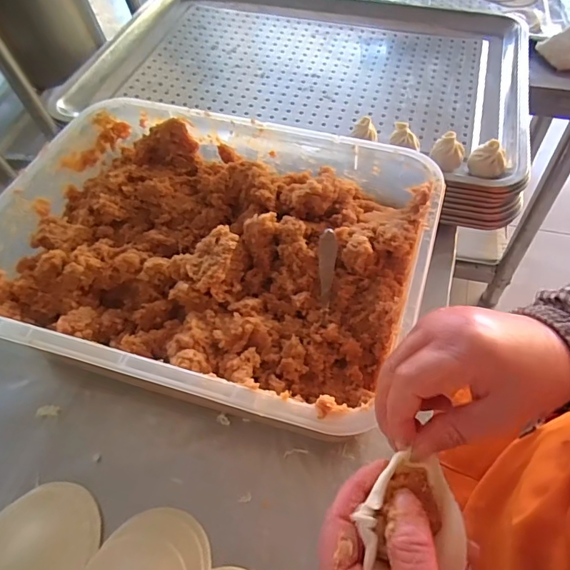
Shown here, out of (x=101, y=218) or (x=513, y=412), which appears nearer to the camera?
(x=513, y=412)

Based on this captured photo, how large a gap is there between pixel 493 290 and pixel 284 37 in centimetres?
88.6

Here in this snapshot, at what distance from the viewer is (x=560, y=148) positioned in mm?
793

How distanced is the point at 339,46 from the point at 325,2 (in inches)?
4.57

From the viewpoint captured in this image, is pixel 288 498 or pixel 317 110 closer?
pixel 288 498

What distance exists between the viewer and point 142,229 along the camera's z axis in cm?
48.9

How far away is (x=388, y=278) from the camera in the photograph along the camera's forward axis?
1.301 ft

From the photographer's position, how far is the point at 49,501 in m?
0.419

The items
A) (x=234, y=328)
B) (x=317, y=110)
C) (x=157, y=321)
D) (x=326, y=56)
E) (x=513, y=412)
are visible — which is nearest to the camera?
(x=513, y=412)

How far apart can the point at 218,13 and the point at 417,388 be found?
0.729 meters

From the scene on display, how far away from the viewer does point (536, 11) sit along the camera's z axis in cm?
74.2

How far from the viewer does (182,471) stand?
421 mm

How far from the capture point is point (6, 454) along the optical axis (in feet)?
1.481

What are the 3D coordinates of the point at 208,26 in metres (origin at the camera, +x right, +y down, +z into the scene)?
(-0.117, -0.408, 0.720)

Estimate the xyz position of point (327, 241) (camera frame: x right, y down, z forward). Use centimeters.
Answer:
(2.9, -3.0, 30.3)

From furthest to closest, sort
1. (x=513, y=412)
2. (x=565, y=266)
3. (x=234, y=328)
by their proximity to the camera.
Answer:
(x=565, y=266)
(x=234, y=328)
(x=513, y=412)

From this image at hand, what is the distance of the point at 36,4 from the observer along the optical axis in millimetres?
1576

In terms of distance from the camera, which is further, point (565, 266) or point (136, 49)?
point (565, 266)

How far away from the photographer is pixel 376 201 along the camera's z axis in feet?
1.558

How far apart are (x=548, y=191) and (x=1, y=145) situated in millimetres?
2026

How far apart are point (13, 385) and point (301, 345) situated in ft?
0.977

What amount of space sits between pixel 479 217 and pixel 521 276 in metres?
0.939

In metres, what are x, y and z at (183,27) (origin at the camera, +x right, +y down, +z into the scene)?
(-0.157, -0.406, 0.724)
